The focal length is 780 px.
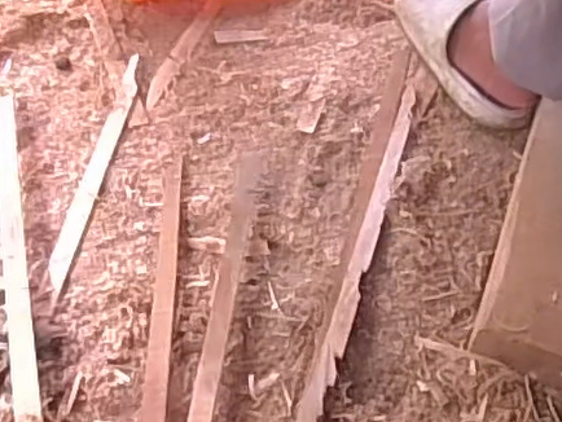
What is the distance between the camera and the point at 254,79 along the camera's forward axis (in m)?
1.082

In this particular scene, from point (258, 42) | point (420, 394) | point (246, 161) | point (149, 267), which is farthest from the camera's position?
point (258, 42)

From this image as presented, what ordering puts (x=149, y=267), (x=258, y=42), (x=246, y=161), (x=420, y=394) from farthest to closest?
(x=258, y=42), (x=246, y=161), (x=149, y=267), (x=420, y=394)

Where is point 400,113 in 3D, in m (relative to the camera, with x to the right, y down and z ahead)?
(0.159, -0.130, 1.029)

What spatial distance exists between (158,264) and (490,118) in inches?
18.38

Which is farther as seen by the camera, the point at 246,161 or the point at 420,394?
the point at 246,161

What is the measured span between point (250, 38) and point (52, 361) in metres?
0.559

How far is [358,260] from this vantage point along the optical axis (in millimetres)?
868

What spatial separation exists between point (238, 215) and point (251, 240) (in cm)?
3.2

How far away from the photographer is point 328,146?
99.5 cm

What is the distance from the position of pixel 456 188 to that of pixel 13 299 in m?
0.526

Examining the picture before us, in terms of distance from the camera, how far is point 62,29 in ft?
3.613

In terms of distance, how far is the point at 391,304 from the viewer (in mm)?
856

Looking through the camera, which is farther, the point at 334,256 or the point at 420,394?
the point at 334,256

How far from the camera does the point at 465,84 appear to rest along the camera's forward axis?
3.383 feet

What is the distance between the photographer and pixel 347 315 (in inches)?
32.02

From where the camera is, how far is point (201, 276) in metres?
0.879

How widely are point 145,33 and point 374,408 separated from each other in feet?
2.076

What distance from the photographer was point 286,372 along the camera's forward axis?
2.639 feet

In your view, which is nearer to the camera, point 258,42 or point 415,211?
point 415,211

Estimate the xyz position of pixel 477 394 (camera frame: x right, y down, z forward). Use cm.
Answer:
(19.9, 18.5, 79.0)

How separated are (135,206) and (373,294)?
30.1cm

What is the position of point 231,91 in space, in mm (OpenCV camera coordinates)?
(-67, -163, 1064)
